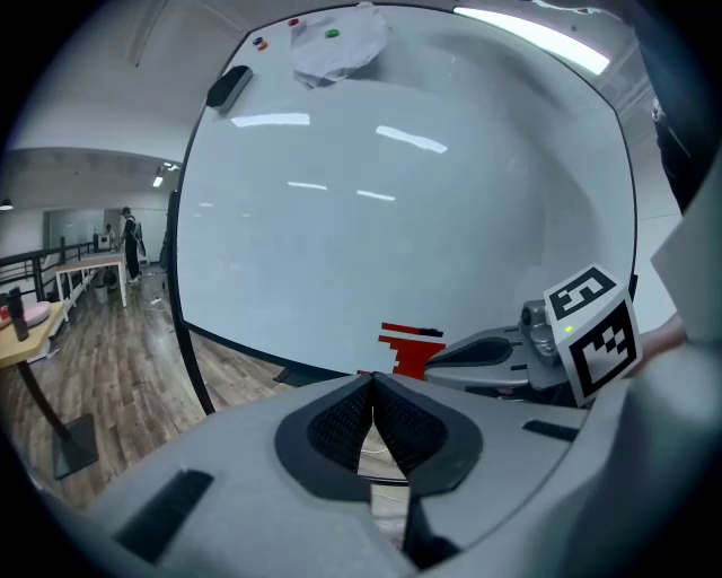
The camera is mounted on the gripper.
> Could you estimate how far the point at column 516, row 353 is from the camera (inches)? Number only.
4.7
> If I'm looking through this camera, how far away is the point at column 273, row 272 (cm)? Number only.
25.2
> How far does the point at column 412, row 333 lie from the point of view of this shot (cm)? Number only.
24.6
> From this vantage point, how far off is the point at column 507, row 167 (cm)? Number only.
17.9
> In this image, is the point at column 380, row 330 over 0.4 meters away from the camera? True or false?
False.
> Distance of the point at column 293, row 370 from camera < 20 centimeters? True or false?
False.
